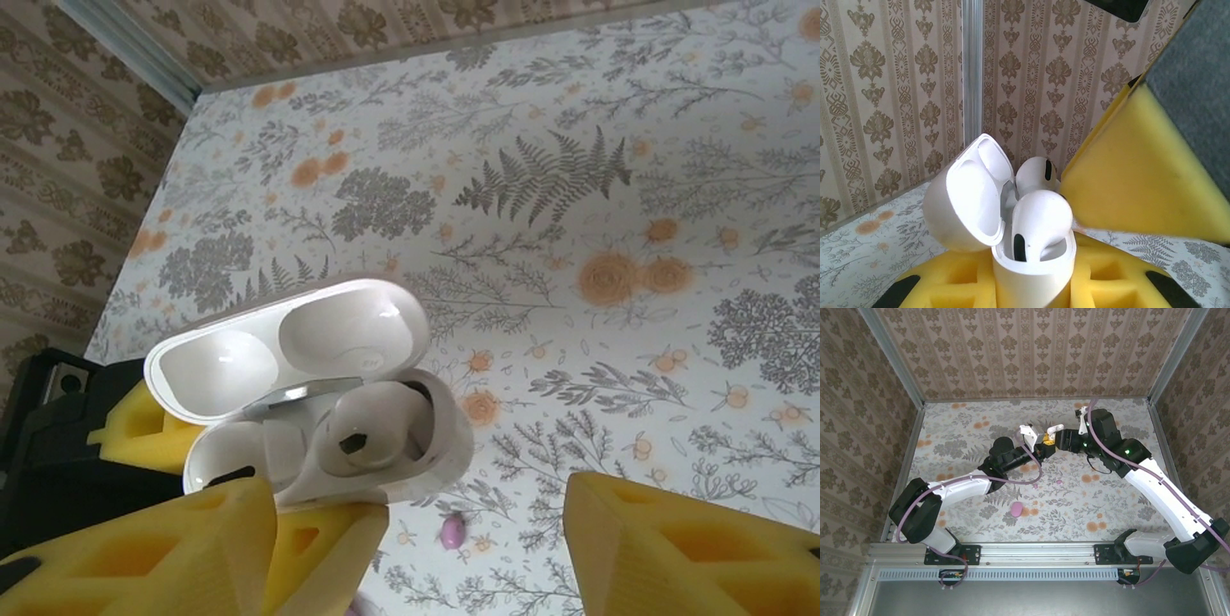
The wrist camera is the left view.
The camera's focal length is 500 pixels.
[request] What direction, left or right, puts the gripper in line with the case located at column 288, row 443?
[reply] Left
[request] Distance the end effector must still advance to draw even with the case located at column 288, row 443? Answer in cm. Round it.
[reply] 1cm
